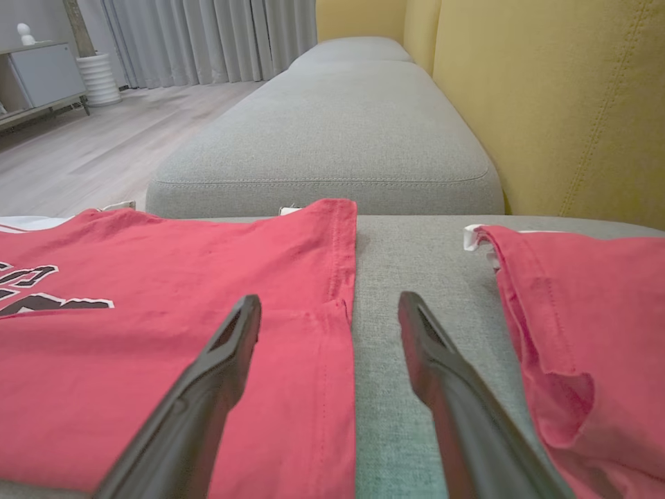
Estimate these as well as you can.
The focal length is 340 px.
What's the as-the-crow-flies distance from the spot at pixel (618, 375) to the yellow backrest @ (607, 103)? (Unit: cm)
Roughly 35.5cm.
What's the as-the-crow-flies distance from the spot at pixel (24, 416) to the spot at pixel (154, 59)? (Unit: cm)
Roughly 399.5cm.
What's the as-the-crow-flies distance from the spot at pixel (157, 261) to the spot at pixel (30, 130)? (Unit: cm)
Roughly 294.1cm.
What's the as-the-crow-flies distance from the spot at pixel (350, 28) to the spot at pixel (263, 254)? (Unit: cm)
Roughly 265.9cm.
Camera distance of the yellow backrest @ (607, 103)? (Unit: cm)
Roughly 35.9cm.
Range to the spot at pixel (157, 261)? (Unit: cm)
Roughly 24.5cm.
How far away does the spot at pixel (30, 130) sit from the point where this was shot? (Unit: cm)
Roughly 229.5cm.
